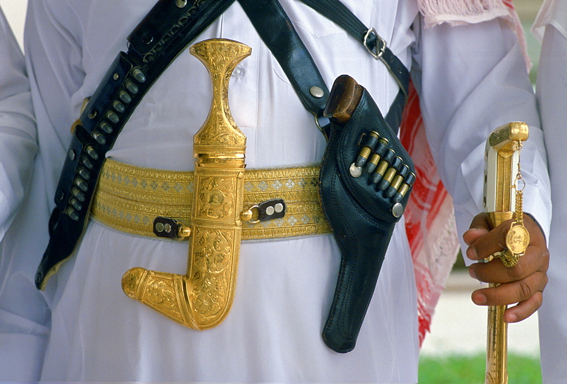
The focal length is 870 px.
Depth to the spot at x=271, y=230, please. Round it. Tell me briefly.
Around 85 cm.
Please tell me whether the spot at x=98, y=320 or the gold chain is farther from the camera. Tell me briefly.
That would be the spot at x=98, y=320.
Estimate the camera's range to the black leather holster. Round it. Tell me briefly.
Looks like 85 cm.
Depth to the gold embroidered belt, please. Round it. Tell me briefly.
The gold embroidered belt sits about 86 cm away.
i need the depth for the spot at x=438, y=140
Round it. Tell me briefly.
It's 101 cm away.
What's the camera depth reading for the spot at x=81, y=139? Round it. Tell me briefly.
Its depth is about 94 cm.
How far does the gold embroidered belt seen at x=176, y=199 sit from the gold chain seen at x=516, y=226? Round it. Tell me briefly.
I'd say 33 cm.
